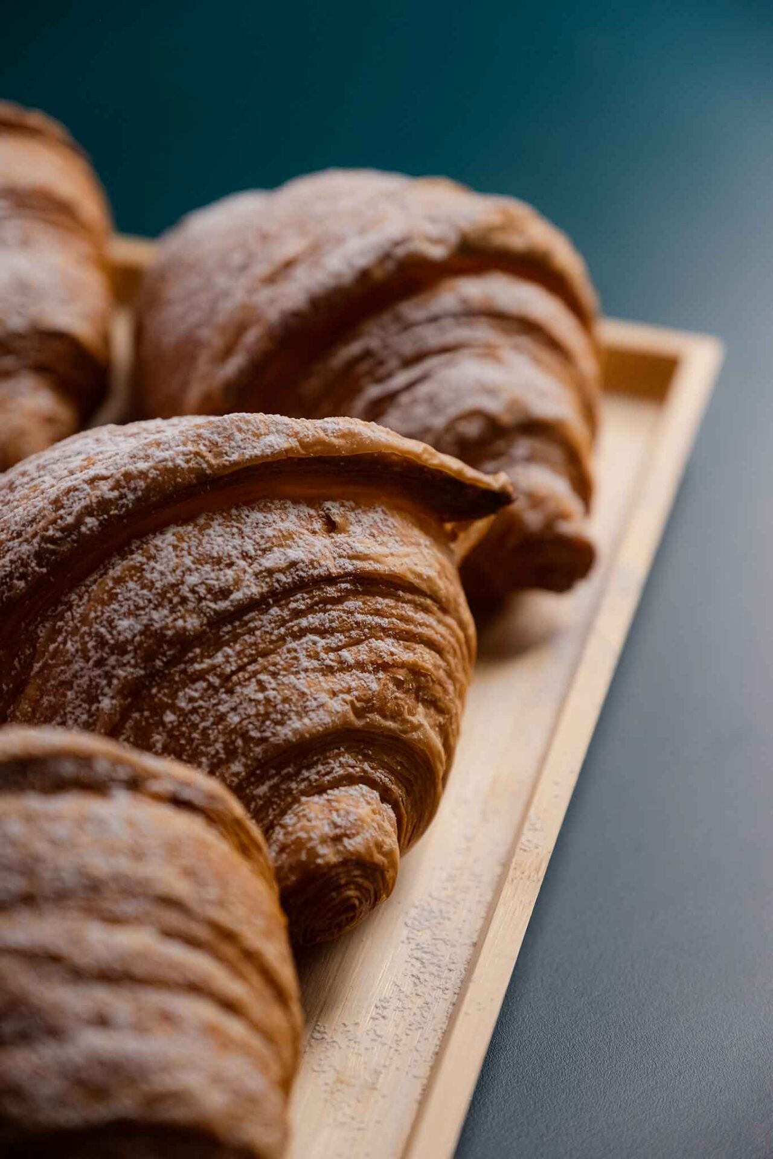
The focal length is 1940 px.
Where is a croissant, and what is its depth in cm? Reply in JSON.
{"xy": [397, 338], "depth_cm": 43.4}
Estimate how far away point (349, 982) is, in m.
0.364
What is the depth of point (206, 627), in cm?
34.6
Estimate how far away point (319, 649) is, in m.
0.353
